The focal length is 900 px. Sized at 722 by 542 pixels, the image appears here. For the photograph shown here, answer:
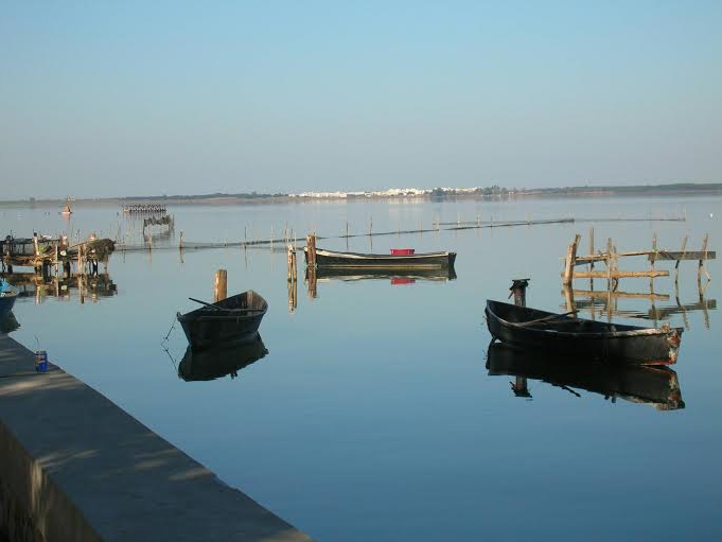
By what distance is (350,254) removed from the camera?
216 ft

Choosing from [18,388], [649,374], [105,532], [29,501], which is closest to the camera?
[105,532]

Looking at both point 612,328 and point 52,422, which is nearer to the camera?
point 52,422

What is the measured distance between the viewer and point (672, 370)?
27094 millimetres

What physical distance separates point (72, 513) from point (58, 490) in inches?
22.4

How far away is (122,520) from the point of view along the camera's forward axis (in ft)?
30.7

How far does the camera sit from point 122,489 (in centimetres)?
1042

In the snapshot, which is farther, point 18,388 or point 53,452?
point 18,388

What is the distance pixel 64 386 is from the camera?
15.9 metres

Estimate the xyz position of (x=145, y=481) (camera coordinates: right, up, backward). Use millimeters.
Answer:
(-2573, -2509, -10789)

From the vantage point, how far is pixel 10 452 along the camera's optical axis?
41.0 feet

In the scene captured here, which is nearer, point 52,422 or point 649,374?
point 52,422

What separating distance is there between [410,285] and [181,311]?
55.2 ft

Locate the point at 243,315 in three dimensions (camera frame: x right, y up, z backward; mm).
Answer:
(-4077, -1543, -31266)

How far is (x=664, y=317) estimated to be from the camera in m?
39.5

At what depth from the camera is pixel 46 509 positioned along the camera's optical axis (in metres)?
10.6

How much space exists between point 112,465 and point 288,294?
39.8 metres

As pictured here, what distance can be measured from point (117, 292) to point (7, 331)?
15029mm

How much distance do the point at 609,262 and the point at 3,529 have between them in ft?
127

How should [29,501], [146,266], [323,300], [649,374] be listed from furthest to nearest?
[146,266], [323,300], [649,374], [29,501]

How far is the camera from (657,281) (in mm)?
54750

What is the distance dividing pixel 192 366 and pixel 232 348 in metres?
2.74

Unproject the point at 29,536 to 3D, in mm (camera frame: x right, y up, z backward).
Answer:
(-4188, -3345, -11391)
